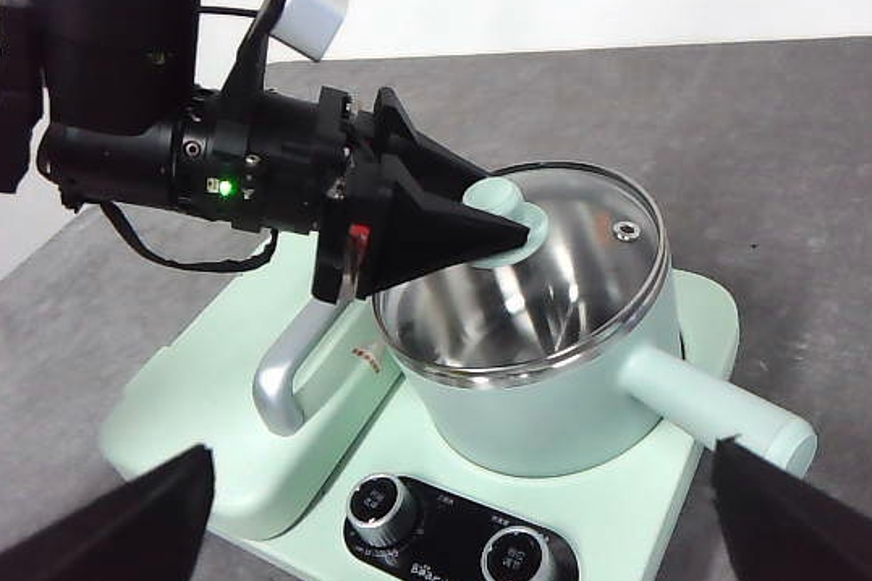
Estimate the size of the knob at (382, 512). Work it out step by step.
Real size: about 3.7 cm
Opposite edges: (360, 483), (403, 538)
Size in pixels = sqrt((403 - 360)^2 + (538 - 483)^2) = 70 px
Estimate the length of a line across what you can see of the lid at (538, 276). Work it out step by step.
Real size: about 14.4 cm
Opposite edges: (436, 378), (634, 183)
Size in pixels = sqrt((634 - 436)^2 + (378 - 183)^2) = 278 px
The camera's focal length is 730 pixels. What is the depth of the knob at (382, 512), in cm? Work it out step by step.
Depth = focal length * real size / size in pixels = 730 * 3.7 / 70 = 38.6 cm
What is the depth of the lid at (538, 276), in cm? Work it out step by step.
Depth = focal length * real size / size in pixels = 730 * 14.4 / 278 = 37.8 cm
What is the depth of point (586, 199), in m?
0.384
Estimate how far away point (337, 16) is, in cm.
29.7
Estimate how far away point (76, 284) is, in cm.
79.3
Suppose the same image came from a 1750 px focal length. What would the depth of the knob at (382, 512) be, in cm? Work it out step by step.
Depth = focal length * real size / size in pixels = 1750 * 3.7 / 70 = 92.5 cm
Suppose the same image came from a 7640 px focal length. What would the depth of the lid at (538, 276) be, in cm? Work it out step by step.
Depth = focal length * real size / size in pixels = 7640 * 14.4 / 278 = 395.7 cm
